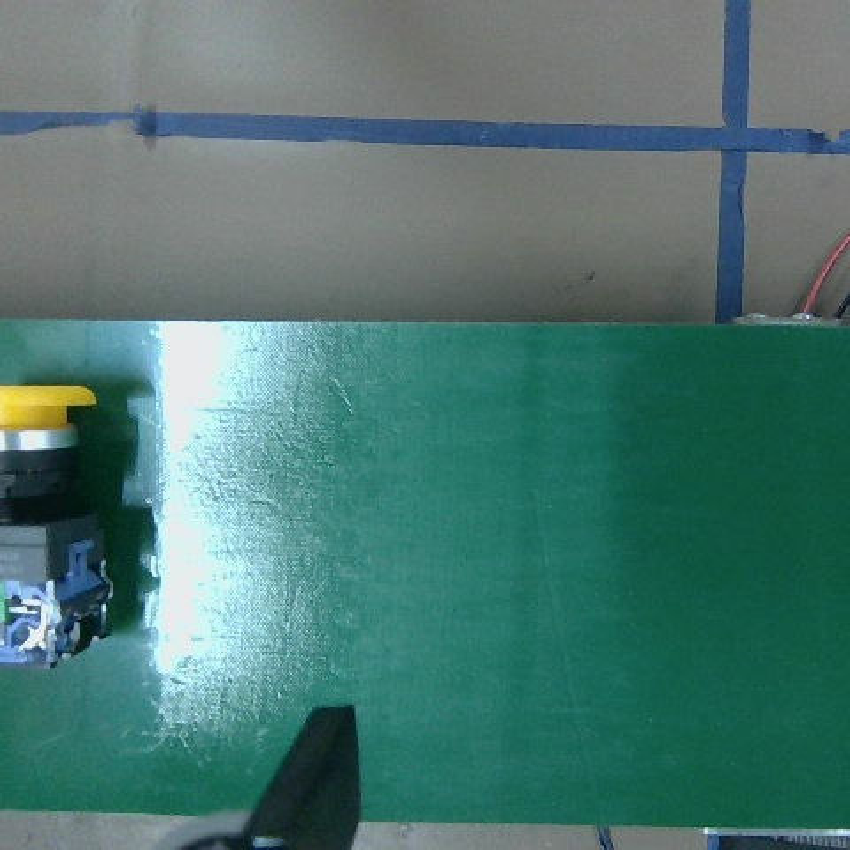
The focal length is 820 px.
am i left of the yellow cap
no
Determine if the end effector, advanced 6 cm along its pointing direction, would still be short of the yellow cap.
yes
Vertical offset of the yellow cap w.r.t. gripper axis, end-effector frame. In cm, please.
5.5 cm up.
